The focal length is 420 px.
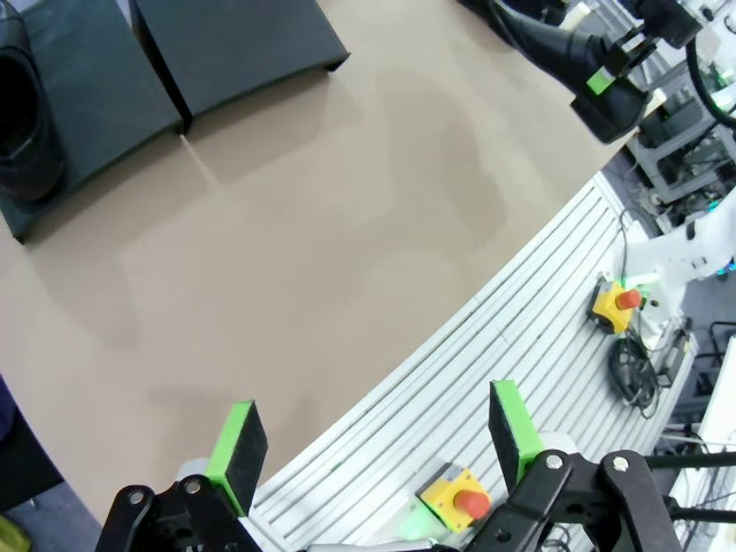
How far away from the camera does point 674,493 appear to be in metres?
0.639

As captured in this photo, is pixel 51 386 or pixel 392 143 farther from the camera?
pixel 392 143

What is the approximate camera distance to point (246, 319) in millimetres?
417

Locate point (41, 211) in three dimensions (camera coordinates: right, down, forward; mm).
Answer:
(-314, -69, 308)

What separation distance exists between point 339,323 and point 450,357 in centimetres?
25.9

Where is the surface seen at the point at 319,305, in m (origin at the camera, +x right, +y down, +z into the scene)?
(-0.055, 0.024, 0.447)

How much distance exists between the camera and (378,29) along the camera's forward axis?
1.896ft

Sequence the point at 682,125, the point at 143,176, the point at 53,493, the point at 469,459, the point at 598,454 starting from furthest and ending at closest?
the point at 682,125, the point at 53,493, the point at 598,454, the point at 469,459, the point at 143,176

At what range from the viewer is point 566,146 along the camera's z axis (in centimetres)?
66.2

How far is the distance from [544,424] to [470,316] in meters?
0.247

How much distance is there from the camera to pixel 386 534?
53.8 cm

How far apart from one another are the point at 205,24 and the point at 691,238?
0.888m

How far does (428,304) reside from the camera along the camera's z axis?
0.492 meters

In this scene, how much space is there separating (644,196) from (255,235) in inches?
101.96

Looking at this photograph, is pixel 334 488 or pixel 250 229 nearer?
pixel 250 229

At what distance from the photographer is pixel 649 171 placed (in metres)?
2.112

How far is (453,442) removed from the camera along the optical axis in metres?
0.610

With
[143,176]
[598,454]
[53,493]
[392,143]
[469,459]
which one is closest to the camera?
[143,176]

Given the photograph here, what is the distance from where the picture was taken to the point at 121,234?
388 mm

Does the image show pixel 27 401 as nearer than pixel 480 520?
Yes

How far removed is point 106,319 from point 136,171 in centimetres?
16.7

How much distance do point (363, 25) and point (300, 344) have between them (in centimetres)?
49.1

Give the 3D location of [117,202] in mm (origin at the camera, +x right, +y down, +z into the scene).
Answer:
(-275, -87, 393)
